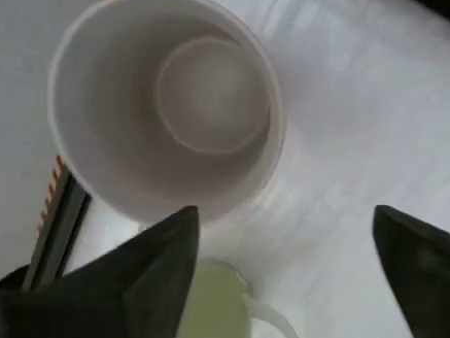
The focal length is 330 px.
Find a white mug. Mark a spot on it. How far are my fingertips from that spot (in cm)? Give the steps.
Where the fingertips would meet: at (295, 221), depth ≈ 11.0 cm
White mug: at (166, 113), depth ≈ 22.6 cm
Forward = object depth - fingertip depth = 22.6 - 11.0 = 11.6 cm
Right of the fingertips ≈ -7.7 cm
Down from the fingertips ≈ -5.2 cm
Straight-line distance = sqrt(forward^2 + right^2 + down^2) = sqrt(11.6^2 + (-7.7)^2 + (-5.2)^2) = 14.9 cm
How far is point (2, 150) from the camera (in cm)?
120.6
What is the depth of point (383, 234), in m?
0.104
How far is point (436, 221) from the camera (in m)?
0.234
